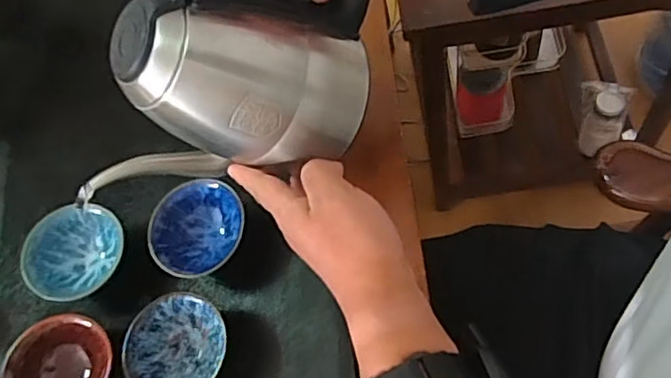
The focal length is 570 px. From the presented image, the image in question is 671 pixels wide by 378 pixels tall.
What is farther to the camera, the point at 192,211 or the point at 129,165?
the point at 192,211

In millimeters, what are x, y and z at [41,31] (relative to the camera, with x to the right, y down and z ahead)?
(-317, -173, 693)

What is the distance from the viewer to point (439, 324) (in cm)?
35.1

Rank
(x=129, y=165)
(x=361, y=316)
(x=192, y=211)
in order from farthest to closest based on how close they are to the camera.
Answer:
(x=192, y=211) > (x=129, y=165) > (x=361, y=316)

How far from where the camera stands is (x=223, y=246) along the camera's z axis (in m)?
0.531

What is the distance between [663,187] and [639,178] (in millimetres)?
24

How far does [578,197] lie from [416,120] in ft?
1.369

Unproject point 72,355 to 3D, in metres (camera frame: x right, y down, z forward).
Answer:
(-0.210, 0.137, 0.505)

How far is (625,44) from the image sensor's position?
1.356 m

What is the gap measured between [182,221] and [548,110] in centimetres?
94.2

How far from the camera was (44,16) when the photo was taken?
0.695 meters

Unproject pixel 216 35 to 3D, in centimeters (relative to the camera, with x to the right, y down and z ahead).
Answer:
(-7.5, -10.2, 39.8)

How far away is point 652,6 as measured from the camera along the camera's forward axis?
0.667 metres

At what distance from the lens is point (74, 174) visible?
59.9 centimetres

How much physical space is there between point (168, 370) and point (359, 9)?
0.328m

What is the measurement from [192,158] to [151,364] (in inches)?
6.73

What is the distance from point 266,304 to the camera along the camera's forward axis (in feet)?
1.698

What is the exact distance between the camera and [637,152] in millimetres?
537

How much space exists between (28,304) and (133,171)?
0.607 feet

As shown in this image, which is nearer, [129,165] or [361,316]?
[361,316]

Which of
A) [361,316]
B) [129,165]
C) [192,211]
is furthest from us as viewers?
[192,211]

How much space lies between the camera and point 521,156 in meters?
1.172
